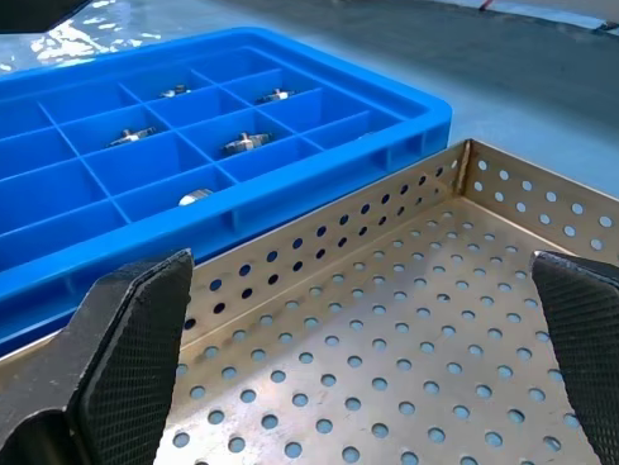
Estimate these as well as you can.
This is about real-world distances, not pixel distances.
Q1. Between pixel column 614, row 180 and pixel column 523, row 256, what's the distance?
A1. 11.3 cm

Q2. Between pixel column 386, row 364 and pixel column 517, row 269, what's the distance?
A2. 9.8 cm

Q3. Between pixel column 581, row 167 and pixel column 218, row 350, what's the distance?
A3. 27.6 cm

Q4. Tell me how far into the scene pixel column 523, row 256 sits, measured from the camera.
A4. 27.0 cm

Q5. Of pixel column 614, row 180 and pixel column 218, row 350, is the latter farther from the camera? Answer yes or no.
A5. No

